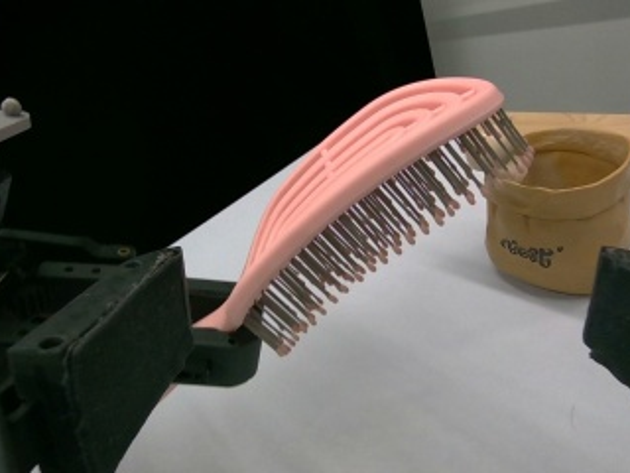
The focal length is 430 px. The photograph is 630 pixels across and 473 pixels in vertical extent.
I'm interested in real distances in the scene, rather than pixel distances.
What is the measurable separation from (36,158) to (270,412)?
1049 mm

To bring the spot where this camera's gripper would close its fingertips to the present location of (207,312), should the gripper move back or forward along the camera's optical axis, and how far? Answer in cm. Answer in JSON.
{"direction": "forward", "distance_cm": 7.6}

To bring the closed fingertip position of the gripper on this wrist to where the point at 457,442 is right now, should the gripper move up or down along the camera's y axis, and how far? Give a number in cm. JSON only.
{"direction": "down", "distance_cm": 9.5}

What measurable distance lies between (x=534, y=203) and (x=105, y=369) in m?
0.214

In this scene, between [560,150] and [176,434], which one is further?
[176,434]

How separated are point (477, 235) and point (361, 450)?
0.593 ft

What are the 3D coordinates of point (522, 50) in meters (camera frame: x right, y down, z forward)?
(0.686, -0.615, 1.356)

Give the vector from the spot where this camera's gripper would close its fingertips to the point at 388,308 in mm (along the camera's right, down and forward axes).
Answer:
(35, 44, 185)

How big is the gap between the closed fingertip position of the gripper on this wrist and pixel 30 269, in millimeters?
148

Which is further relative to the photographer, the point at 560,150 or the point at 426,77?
the point at 426,77

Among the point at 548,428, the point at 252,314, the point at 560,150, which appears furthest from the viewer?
the point at 560,150

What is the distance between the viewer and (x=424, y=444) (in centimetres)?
21.1

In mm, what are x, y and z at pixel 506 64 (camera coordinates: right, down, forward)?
(664, -596, 1425)

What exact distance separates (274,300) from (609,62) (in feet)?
4.754

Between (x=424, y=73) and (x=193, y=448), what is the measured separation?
148.3 centimetres

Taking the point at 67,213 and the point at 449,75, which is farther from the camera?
the point at 449,75

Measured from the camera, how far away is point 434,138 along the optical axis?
0.407 feet

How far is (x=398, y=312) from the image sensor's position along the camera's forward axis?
0.953 feet

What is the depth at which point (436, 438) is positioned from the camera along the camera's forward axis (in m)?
0.211

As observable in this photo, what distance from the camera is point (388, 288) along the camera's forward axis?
12.31 inches

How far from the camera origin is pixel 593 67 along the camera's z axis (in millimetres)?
1224

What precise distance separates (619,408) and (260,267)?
176 mm

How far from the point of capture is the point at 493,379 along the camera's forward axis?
223 mm

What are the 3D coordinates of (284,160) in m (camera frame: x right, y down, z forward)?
(-0.107, -0.277, 1.580)

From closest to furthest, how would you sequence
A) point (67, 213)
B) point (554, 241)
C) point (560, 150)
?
point (554, 241) → point (560, 150) → point (67, 213)

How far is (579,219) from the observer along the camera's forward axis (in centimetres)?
21.0

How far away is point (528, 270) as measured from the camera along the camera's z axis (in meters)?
0.247
